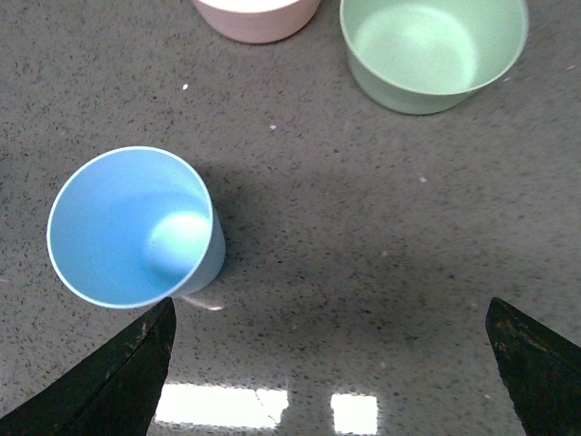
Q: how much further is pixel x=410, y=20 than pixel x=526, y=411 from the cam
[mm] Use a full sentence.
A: From the camera, pixel x=410, y=20 is more distant than pixel x=526, y=411 by 201 mm.
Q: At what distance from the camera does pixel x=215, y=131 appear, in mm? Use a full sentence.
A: Pixel x=215, y=131 lies at roughly 272 mm from the camera.
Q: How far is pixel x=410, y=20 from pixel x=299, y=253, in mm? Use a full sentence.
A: The Euclidean distance from pixel x=410, y=20 to pixel x=299, y=253 measures 196 mm.
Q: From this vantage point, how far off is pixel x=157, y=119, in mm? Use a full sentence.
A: The estimated depth of pixel x=157, y=119 from the camera is 276 mm.
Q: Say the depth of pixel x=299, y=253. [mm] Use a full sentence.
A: Pixel x=299, y=253 appears at a camera distance of 248 mm.
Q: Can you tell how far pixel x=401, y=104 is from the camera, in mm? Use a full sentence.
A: The distance between the lens and pixel x=401, y=104 is 254 mm.
